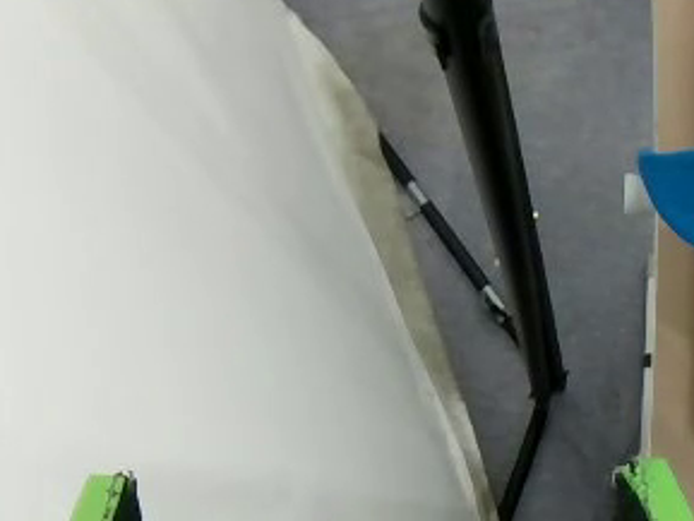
**From where the camera stands, is the spot at pixel column 229, row 282 or the spot at pixel column 659, row 310 closer?**
The spot at pixel column 659, row 310.

**From where the camera stands, is the spot at pixel column 637, row 495 or the spot at pixel column 503, row 433 closer?**
The spot at pixel column 637, row 495.

**From where the camera stands, is the spot at pixel column 599, row 224 or the spot at pixel column 498, row 73 closer?**
The spot at pixel column 498, row 73.

